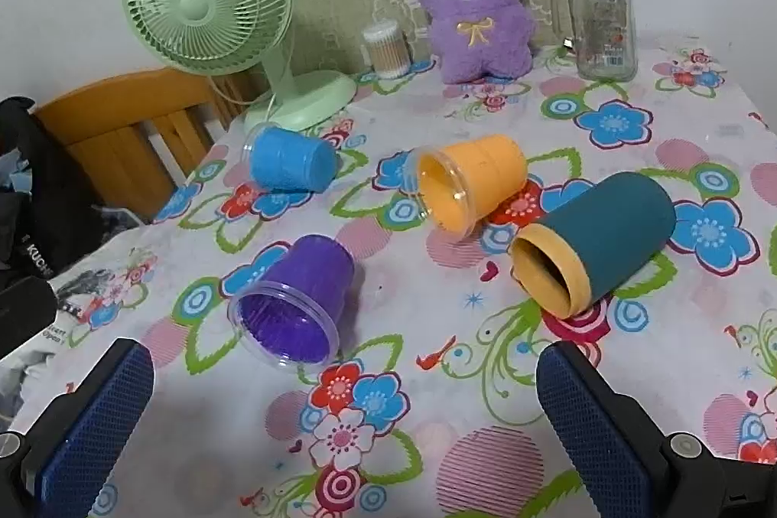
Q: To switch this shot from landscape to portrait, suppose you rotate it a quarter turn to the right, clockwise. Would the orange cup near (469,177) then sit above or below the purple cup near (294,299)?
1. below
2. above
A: 1
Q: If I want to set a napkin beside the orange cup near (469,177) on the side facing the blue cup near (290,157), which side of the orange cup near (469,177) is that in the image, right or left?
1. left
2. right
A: 1
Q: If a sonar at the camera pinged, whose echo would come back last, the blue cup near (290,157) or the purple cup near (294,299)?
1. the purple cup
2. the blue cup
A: 2
